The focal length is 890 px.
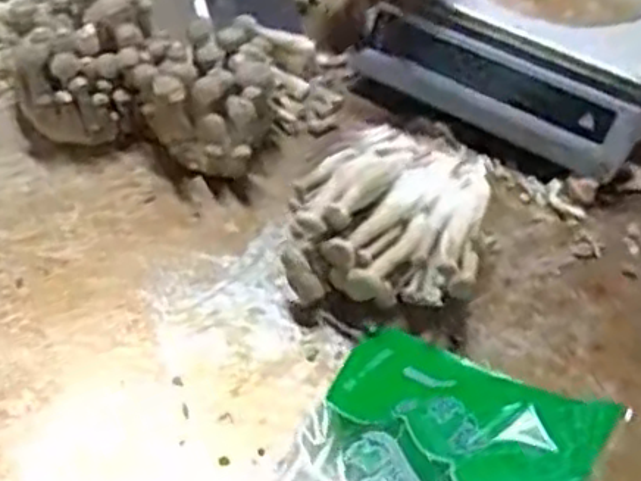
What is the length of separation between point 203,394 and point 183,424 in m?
0.028

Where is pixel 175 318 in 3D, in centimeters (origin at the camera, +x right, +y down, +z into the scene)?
(-11.5, 6.2, 69.4)

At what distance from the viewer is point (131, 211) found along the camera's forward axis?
76.9cm

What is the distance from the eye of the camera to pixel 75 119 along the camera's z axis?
0.788 meters

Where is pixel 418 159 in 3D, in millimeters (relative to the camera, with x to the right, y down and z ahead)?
(76, -63, 731)

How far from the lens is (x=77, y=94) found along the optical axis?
0.755 metres

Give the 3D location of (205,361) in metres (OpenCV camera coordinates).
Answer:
(-0.089, 0.092, 0.671)

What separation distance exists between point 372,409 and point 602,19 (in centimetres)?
41.5

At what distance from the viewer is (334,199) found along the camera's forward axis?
0.668 metres

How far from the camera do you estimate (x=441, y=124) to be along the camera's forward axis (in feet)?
2.758

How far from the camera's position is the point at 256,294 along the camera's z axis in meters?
0.715

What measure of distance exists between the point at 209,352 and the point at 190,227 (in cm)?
12.9

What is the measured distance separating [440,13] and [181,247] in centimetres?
29.0

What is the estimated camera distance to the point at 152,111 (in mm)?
770

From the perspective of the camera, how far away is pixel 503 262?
760 mm

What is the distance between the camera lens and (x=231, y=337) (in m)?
0.688

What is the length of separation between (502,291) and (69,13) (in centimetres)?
45.7
